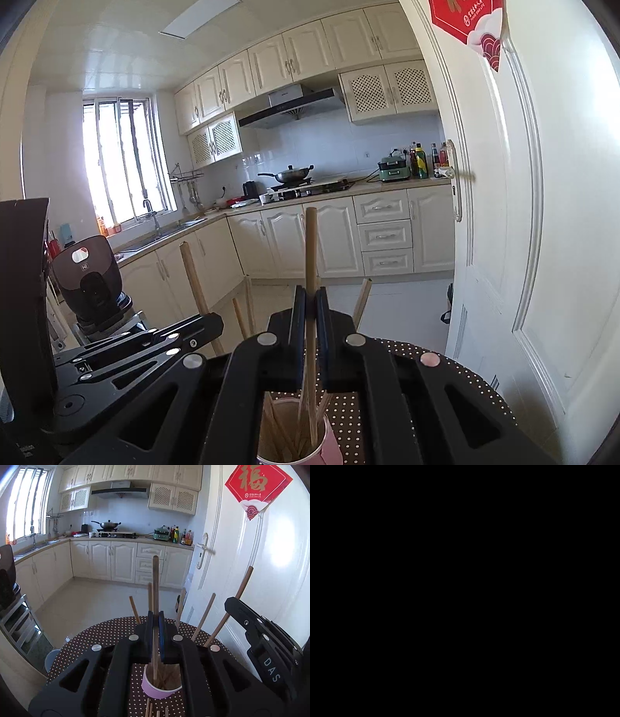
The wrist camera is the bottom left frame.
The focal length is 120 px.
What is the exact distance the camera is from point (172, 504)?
4.865ft

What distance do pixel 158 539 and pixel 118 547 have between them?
1.968 feet

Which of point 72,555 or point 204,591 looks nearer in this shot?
point 204,591

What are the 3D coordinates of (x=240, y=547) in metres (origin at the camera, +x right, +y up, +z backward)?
(0.355, 0.159, -0.395)

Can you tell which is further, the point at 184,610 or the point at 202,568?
the point at 184,610

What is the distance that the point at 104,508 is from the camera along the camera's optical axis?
1664 mm

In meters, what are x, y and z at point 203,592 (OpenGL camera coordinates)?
(0.295, -0.046, -0.689)

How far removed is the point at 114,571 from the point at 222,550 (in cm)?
155.4

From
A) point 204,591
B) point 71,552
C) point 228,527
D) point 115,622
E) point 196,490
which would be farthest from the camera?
point 71,552

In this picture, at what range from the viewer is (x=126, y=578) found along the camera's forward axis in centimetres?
179.5

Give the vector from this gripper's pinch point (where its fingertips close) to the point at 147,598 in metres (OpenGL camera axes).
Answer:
(-0.122, -0.150, -1.543)

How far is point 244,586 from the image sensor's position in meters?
0.10

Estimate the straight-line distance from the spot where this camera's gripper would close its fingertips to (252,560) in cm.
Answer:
43.8

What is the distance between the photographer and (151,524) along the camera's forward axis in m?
1.85

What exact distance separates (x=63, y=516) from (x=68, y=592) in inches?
59.07

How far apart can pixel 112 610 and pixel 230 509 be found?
1.46m

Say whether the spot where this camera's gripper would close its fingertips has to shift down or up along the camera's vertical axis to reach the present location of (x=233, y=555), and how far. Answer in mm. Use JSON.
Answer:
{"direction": "up", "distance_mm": 169}

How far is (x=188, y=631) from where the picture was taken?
37.5cm

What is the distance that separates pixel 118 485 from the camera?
4.120ft

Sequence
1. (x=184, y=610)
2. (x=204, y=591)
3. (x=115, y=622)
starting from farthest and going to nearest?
(x=184, y=610) → (x=204, y=591) → (x=115, y=622)

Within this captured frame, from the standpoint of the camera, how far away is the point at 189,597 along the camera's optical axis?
872 mm

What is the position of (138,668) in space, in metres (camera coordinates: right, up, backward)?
(-0.043, -0.208, -0.242)

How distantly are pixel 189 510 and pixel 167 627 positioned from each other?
1.90 m

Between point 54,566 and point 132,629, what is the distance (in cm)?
164.2

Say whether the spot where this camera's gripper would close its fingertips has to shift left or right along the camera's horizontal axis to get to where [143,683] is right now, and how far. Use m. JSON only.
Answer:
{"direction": "left", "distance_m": 0.024}

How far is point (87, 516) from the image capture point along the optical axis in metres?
1.69

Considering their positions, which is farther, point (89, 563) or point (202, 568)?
point (89, 563)
